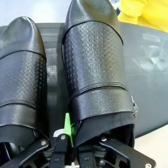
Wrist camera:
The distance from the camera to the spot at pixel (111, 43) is 5.2 inches.
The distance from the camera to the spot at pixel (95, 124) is 3.7 inches.
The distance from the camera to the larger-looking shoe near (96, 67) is 4.6 inches.
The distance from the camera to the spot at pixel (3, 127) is 3.7 inches.
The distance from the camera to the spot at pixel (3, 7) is 46.4 inches.
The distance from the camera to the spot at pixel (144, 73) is 10.0 inches.
